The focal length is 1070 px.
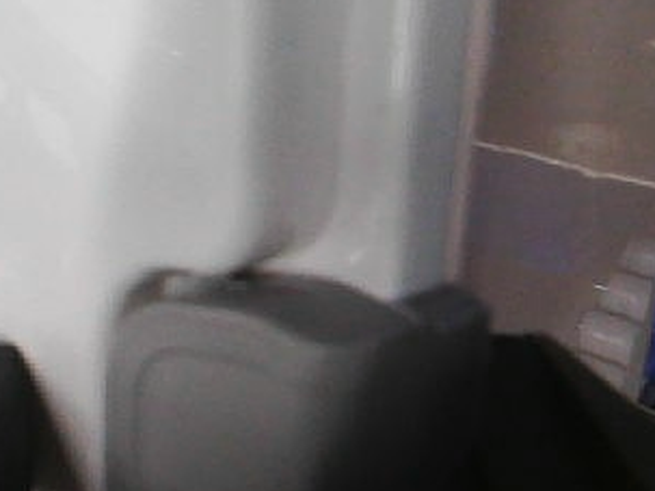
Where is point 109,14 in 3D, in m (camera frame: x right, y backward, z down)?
(-0.018, -0.087, -0.019)

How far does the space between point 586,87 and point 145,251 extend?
51mm

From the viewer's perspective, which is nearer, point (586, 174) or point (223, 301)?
point (223, 301)

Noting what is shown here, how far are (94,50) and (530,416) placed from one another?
4.8cm

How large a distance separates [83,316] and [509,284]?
43mm

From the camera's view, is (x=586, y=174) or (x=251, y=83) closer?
(x=251, y=83)

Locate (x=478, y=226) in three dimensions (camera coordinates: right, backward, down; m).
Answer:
(0.013, -0.097, -0.002)

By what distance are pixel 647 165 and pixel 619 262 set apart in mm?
15

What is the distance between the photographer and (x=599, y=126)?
0.12 meters

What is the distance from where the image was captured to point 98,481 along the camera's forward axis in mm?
104

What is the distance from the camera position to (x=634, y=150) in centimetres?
12.8

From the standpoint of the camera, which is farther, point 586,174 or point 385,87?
point 586,174

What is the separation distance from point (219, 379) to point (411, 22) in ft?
0.10

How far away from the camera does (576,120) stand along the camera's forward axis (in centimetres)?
11.5

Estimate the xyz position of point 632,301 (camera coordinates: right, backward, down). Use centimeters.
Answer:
(4.0, -15.2, 0.7)

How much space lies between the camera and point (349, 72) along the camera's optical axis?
0.276 feet

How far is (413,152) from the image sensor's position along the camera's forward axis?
8.6 centimetres

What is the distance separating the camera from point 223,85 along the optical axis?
83 millimetres

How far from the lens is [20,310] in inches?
4.20

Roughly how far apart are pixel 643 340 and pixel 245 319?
3.79 inches

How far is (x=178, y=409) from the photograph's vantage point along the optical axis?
90 mm
